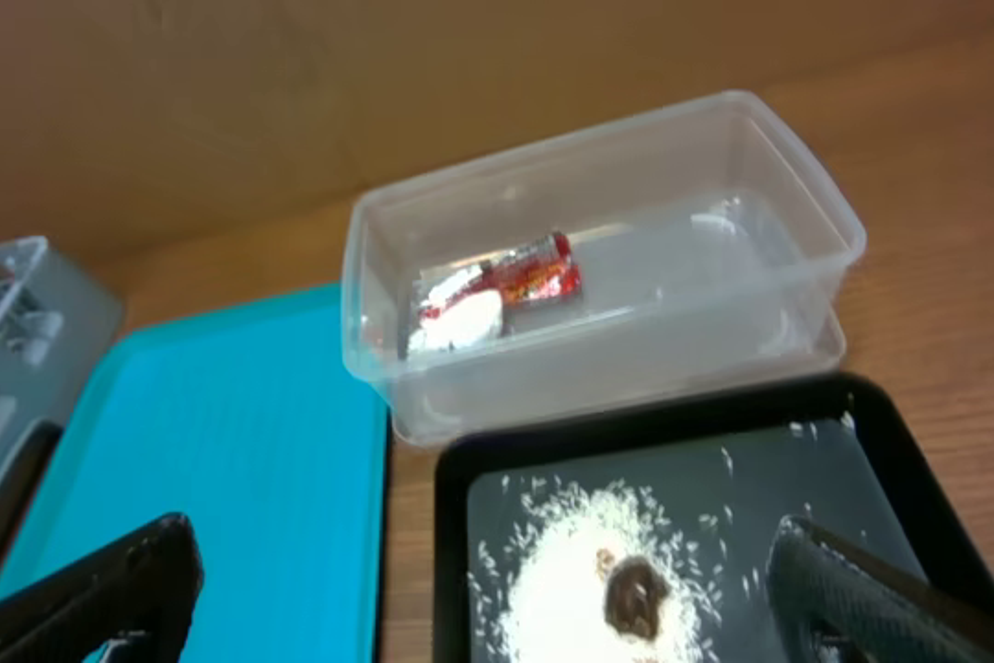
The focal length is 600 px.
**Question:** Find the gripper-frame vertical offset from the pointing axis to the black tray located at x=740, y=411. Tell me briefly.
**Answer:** Go 130 mm down.

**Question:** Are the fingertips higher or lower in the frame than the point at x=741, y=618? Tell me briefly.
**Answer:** The fingertips are higher in the frame.

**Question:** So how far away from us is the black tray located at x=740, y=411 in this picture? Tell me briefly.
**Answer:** It's 372 mm away.

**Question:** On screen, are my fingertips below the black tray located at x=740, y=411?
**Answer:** Yes.

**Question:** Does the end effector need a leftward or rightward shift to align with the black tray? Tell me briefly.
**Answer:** Looks like right.

